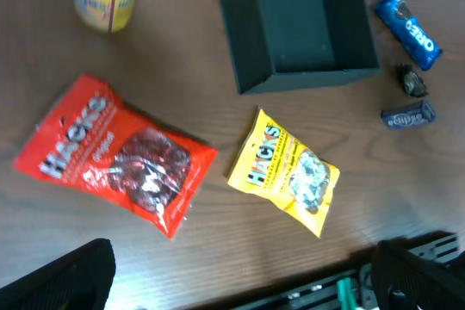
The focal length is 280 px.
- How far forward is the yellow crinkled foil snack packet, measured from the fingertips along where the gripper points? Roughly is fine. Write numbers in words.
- twenty-four centimetres
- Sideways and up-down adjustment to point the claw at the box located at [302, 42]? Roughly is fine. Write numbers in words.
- ten centimetres right, four centimetres up
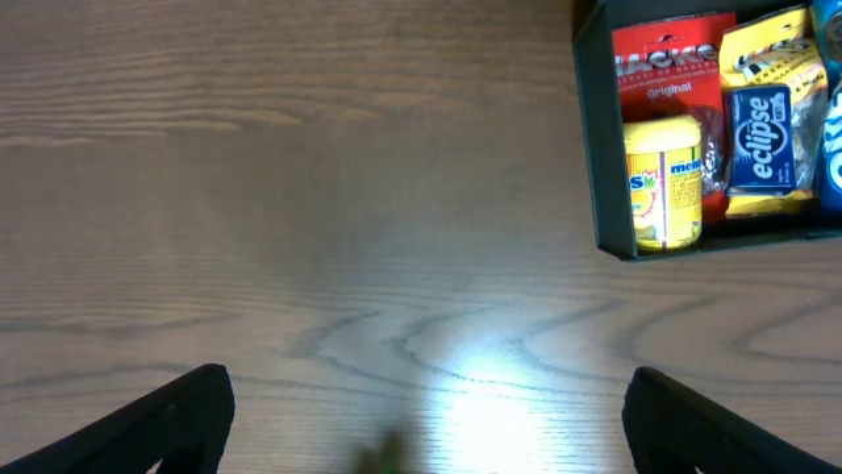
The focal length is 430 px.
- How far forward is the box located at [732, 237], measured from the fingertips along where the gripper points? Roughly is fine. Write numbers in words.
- twenty-one centimetres
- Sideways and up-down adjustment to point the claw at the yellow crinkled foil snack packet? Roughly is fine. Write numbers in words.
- twenty-six centimetres right, six centimetres up
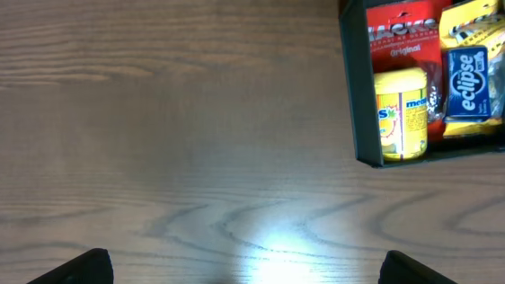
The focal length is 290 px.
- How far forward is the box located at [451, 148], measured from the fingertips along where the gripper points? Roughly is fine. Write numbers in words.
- twenty-three centimetres
